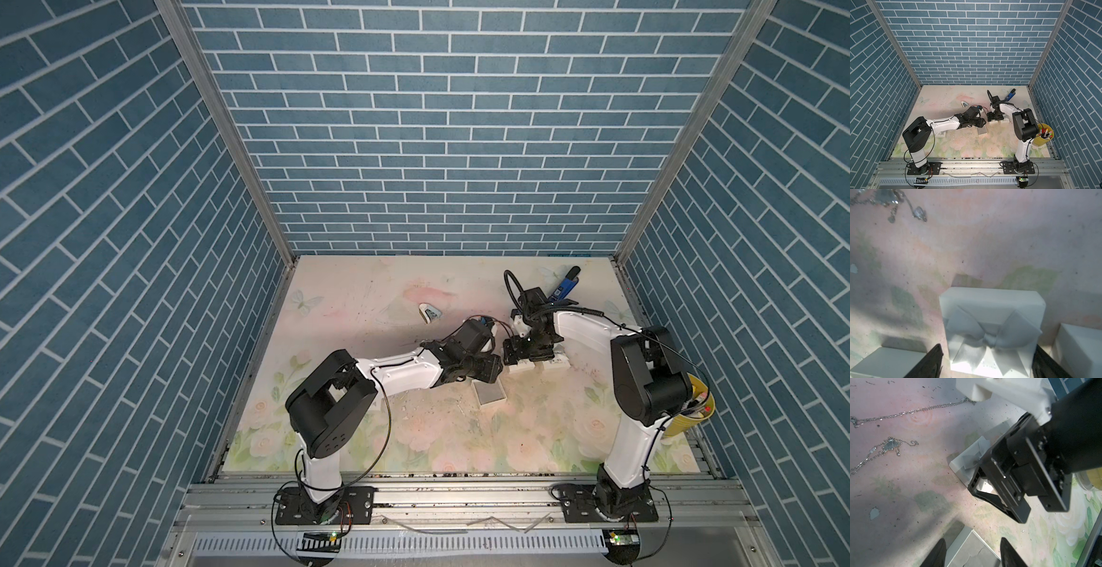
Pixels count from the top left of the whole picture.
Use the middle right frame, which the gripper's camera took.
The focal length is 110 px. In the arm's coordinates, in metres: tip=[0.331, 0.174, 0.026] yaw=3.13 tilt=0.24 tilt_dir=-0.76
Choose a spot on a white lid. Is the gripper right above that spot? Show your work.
White lid: at (992, 313)
Where the gripper would land: (983, 347)
Offset right in the picture ≈ 0.008 m
Offset up in the picture ≈ 0.038 m
Picture right, in the arm's axes = (cos(yaw), sin(yaw)) = (cos(3.13), sin(3.13)) = (-1.000, 0.012)
Picture up, in the arm's axes = (-sin(yaw), cos(yaw)) = (-0.012, -1.000)
Move = offset right · picture right + offset up · picture up = 0.008 · (-1.000, 0.012) + 0.038 · (-0.012, -1.000) = (-0.008, -0.038) m
Target = tip + move = (0.331, 0.174) + (-0.008, -0.038) = (0.323, 0.136) m
Length of the move = √((-0.008)² + (-0.038)²) = 0.039 m
Lined up (within 0.02 m)? 0.039 ≥ 0.02, so no
